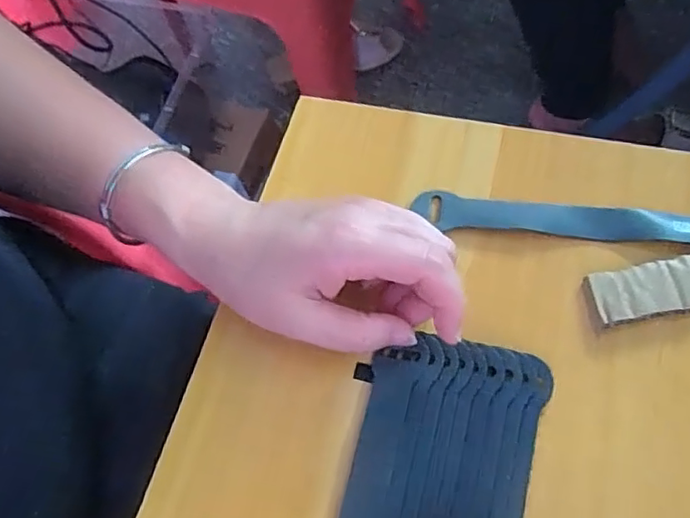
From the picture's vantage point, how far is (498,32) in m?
1.083

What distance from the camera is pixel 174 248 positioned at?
27.8cm

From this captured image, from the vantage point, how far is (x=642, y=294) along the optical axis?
272 mm

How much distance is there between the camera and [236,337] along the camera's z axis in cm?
29.3

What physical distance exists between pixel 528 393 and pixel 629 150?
15.5cm

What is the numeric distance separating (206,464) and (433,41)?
103.6 centimetres

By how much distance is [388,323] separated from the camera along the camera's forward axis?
0.866ft

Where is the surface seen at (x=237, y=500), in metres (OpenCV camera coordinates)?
(-0.048, 0.110, 0.273)

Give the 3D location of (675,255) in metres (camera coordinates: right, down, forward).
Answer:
(0.166, -0.002, 0.282)

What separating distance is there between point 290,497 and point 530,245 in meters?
0.168

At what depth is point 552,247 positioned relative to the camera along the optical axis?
29.4cm

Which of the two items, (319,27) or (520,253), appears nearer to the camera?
(520,253)

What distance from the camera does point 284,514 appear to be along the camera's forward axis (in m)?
0.270

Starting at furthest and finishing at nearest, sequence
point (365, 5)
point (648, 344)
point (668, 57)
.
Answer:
1. point (365, 5)
2. point (668, 57)
3. point (648, 344)

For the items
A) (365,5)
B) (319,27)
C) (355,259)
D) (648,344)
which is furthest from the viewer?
(365,5)

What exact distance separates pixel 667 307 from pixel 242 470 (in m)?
0.215

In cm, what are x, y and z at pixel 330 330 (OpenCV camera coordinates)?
(-0.6, 3.1, 26.1)

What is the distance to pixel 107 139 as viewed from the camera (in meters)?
0.297

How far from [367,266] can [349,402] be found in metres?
0.075

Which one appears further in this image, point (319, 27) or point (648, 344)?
point (319, 27)

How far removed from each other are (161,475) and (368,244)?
0.477 ft

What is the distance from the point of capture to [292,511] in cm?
27.0
